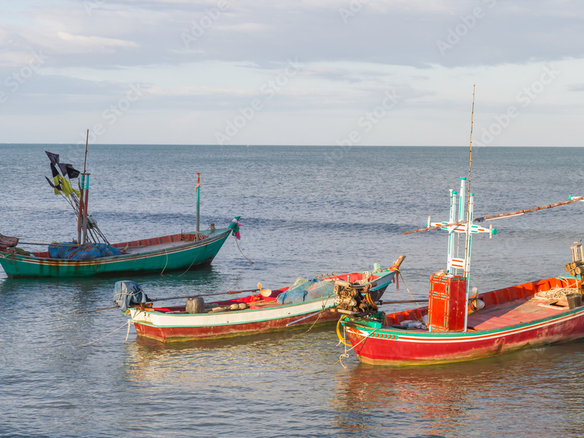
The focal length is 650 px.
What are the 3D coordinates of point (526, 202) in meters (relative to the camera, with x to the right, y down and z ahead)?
(25.56, -1.84, 70.10)

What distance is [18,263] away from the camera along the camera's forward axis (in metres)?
31.2

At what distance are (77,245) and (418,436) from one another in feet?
74.8

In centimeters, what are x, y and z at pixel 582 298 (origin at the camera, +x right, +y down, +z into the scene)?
(1006, 274, 2222)

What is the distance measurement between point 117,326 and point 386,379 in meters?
10.7

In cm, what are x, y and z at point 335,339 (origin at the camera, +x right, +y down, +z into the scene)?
(147, 409, 2205)

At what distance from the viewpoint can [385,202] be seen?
69326 mm

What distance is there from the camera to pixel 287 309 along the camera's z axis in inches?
878

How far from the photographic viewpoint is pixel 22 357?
1994 cm

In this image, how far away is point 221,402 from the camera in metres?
16.5

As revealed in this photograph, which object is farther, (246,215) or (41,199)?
(41,199)

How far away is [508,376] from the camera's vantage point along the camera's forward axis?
60.6 ft

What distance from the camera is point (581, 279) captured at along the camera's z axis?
22365 millimetres

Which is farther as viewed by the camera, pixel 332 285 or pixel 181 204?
pixel 181 204

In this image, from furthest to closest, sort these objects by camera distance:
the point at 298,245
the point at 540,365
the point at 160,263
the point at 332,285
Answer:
the point at 298,245 → the point at 160,263 → the point at 332,285 → the point at 540,365

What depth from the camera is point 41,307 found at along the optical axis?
2654cm

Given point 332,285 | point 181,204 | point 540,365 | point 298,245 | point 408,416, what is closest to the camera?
point 408,416

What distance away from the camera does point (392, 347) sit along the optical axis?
61.4ft

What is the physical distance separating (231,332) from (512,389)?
923cm

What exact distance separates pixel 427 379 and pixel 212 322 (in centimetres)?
742

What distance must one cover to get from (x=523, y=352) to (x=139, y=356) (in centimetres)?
1210

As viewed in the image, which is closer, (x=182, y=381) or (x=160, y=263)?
(x=182, y=381)

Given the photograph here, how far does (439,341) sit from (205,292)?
1366cm
